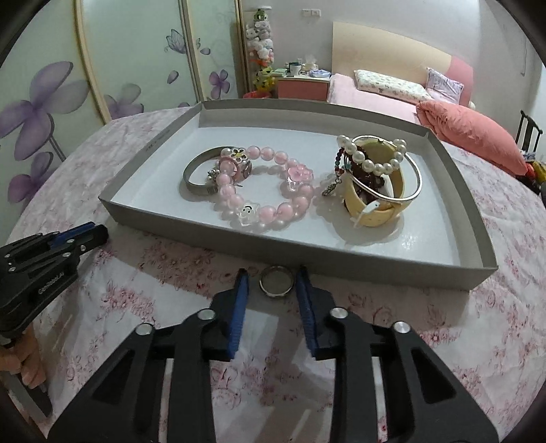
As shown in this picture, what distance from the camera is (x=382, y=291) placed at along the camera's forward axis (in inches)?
4.61

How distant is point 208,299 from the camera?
12.1 cm

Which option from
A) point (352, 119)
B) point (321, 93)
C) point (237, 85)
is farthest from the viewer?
point (237, 85)

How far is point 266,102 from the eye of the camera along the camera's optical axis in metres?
0.247

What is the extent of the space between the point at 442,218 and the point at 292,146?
0.172m

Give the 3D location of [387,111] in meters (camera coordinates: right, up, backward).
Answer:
(0.703, 0.674, -1.024)

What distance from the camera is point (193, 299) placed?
0.121 meters

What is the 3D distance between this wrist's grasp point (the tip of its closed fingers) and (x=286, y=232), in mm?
35

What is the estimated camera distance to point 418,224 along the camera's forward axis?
0.482 feet

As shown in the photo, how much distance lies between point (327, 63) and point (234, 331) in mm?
2179

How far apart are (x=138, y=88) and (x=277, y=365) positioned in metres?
1.255

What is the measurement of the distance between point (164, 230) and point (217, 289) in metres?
0.058

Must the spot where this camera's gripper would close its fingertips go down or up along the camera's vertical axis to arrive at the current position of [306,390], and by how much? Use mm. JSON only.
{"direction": "down", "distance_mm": 53}

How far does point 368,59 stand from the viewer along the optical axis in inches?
51.97

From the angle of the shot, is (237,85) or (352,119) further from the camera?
(237,85)

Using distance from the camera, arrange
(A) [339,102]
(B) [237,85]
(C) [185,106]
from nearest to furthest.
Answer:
(A) [339,102] < (C) [185,106] < (B) [237,85]

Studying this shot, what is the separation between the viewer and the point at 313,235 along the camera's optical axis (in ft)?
0.480

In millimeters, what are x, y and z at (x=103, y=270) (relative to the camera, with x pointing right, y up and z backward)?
(-144, -42, -133)

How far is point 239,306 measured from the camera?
9.0 centimetres

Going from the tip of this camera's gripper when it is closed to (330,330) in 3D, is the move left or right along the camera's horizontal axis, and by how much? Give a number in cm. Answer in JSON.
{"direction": "right", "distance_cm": 2.1}

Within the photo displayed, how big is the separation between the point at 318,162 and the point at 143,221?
0.167 m

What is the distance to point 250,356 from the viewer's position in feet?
0.324

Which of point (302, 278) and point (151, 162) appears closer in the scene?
point (302, 278)

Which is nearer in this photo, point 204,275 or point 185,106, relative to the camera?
point 204,275

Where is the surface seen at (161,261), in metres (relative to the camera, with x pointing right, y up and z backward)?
(-0.082, -0.030, -0.139)

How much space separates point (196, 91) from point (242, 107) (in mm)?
1366

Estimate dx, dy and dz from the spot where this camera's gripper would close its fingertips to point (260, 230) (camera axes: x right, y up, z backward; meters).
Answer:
(-0.010, 0.030, -0.020)
